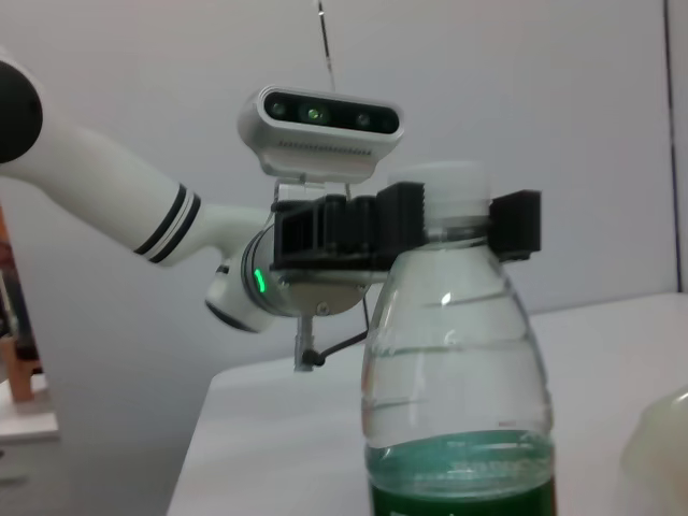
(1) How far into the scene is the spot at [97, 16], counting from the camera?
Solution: That's 73.8cm.
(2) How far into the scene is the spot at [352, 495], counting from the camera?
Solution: That's 48.2cm.
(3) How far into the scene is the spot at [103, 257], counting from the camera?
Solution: That's 77.7cm.
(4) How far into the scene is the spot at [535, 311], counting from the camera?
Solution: That's 84.7cm.
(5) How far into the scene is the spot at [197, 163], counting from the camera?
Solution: That's 78.1cm.
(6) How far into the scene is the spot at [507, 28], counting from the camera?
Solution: That's 77.5cm.
